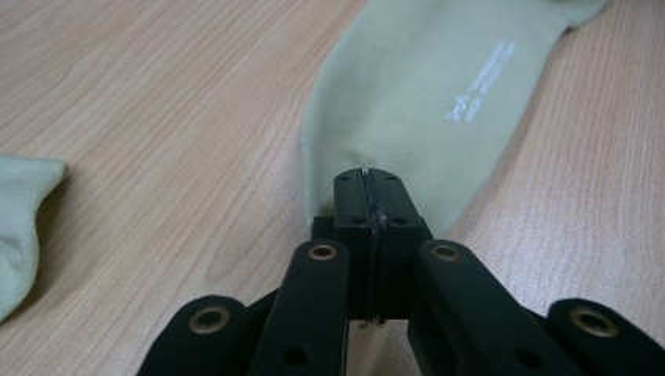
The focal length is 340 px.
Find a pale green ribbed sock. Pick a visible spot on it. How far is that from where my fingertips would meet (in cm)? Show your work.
Where the fingertips would meet: pixel (361, 210), depth ~ 11.4 cm
Pale green ribbed sock: pixel (435, 63), depth ~ 13.6 cm
Ahead = object depth - fingertip depth = 13.6 - 11.4 = 2.2 cm
Right of the fingertips ~ 3.2 cm
Down from the fingertips ~ -5.8 cm
Total distance = sqrt(ahead**2 + right**2 + down**2) = sqrt(2.2**2 + 3.2**2 + (-5.8)**2) = 7.0 cm
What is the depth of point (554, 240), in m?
0.106
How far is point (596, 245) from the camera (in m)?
0.104
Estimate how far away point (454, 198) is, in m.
0.100
